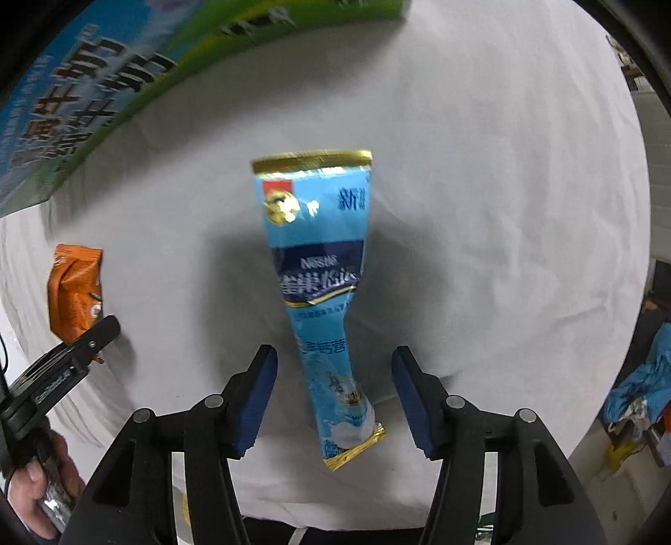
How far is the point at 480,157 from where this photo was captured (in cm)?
8.6

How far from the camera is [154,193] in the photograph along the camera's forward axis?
109 mm

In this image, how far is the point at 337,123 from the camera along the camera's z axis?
9.1 centimetres

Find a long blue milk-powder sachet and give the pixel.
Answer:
(321, 273)

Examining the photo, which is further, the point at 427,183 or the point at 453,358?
the point at 453,358

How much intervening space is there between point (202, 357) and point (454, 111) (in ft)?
0.60

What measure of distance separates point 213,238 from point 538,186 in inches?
6.09

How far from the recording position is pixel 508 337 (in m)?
0.11

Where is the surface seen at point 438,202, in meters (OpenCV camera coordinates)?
(0.041, -0.033, 0.095)

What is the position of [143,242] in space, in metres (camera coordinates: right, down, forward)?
(-0.111, -0.024, 0.118)

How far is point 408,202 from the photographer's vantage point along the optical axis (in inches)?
3.83

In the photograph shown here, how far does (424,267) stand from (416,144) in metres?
0.05

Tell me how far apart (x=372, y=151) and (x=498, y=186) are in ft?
0.18

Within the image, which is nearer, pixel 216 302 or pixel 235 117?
pixel 235 117

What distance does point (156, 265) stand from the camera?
0.12 meters

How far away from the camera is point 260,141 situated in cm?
9.6

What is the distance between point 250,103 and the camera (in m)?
0.09
